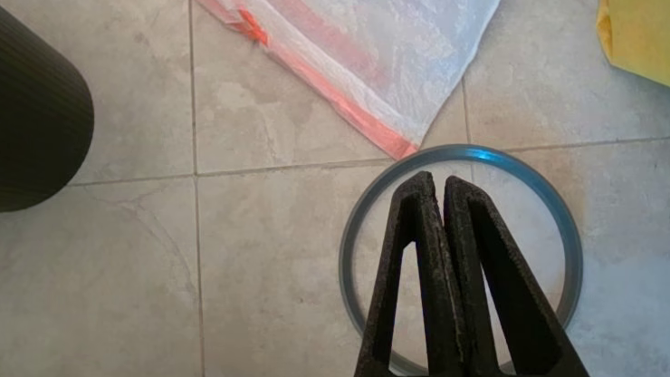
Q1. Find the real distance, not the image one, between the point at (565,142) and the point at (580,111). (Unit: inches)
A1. roughly 1.6 inches

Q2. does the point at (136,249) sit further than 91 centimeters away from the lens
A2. no

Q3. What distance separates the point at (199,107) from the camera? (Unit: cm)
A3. roughly 67.2 centimeters

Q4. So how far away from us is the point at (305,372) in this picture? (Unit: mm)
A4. roughly 610 millimeters

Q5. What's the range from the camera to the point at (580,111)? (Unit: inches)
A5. roughly 24.1 inches

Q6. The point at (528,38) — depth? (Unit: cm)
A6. roughly 62.9 centimeters

